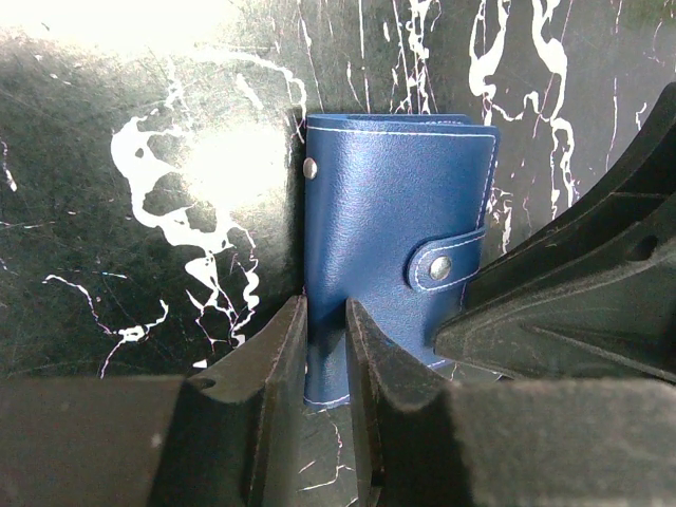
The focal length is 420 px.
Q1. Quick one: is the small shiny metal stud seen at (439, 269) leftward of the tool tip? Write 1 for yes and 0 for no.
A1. 0

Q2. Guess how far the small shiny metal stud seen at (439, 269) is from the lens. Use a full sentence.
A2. The estimated depth of the small shiny metal stud seen at (439, 269) from the camera is 15.4 cm.

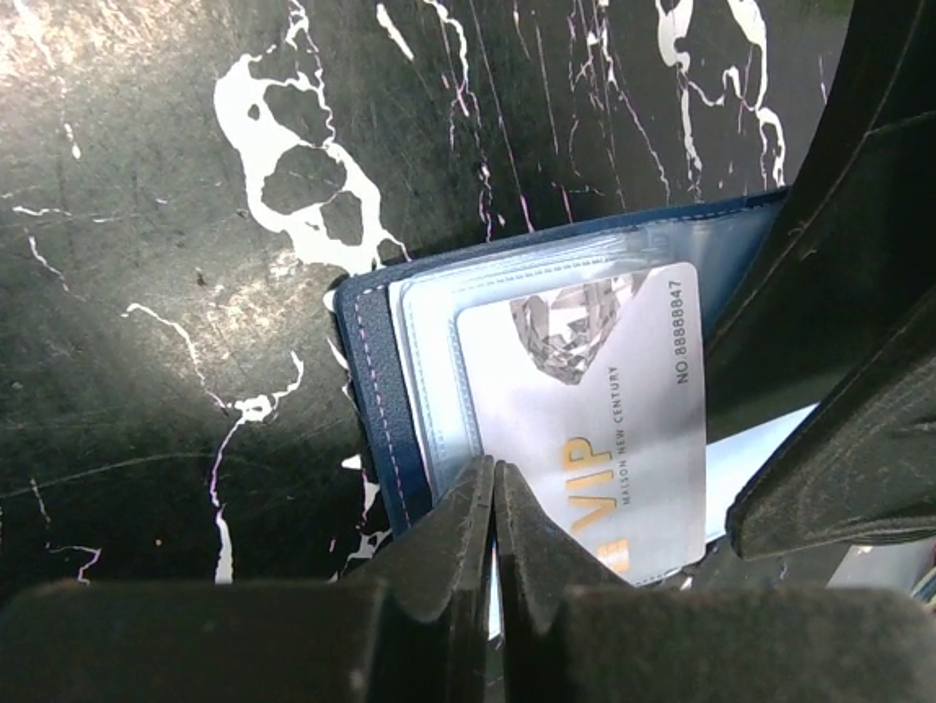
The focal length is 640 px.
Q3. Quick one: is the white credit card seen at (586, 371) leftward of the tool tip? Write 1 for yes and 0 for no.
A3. 0

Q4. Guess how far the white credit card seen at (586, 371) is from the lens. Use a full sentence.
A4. The estimated depth of the white credit card seen at (586, 371) from the camera is 14.4 cm.

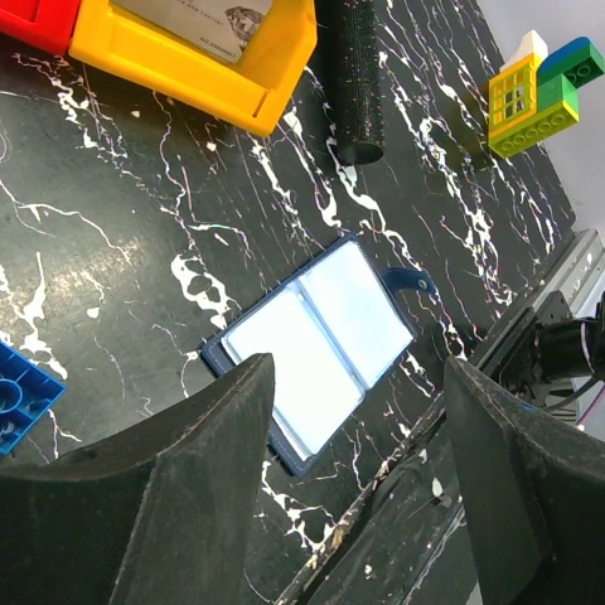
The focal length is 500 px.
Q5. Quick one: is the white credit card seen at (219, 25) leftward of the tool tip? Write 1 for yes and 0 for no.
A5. 1

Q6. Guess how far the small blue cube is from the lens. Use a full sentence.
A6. The estimated depth of the small blue cube from the camera is 19.4 cm.

